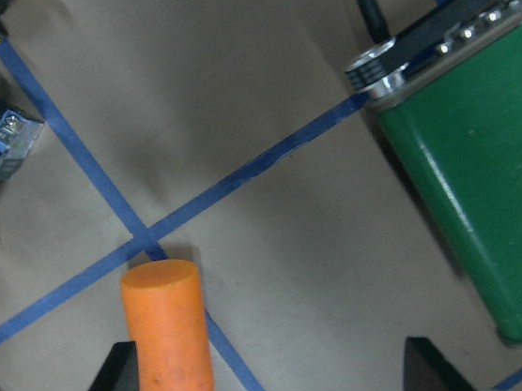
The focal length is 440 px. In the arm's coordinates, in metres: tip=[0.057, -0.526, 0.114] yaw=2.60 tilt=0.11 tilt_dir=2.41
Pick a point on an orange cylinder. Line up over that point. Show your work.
Orange cylinder: pixel (162, 302)
Spot straight below the gripper: (233, 258)
Error right in the picture ~ -0.044 m
Error up in the picture ~ -0.011 m
Picture right, in the arm's axes = (cos(yaw), sin(yaw)) = (cos(2.60), sin(2.60)) = (-0.857, 0.516)
Picture up, in the arm's axes = (-sin(yaw), cos(yaw)) = (-0.516, -0.857)
Move = error right * picture right + error up * picture up = -0.044 * (-0.857, 0.516) + (-0.011) * (-0.516, -0.857) = (0.043, -0.013) m
New position = tip + move = (0.057, -0.526) + (0.043, -0.013) = (0.100, -0.539) m
Length of the move = sqrt(0.043**2 + (-0.013)**2) = 0.045 m
Lined up to begin with (within 0.02 m)? 0.045 >= 0.02, so no
